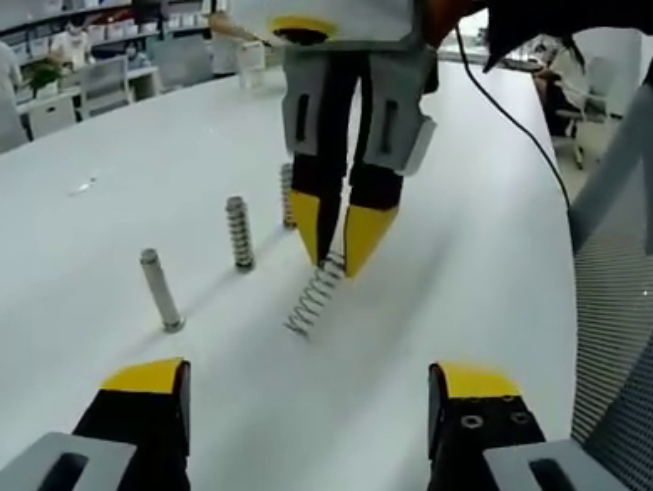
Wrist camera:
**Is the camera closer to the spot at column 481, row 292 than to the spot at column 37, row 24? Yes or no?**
yes

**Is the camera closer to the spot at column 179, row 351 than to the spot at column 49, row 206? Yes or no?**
yes

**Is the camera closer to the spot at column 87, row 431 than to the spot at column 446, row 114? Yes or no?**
yes

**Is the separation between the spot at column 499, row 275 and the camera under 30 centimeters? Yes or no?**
yes

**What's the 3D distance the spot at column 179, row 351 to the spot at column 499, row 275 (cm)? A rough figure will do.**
The Euclidean distance from the spot at column 179, row 351 to the spot at column 499, row 275 measures 23 centimeters.

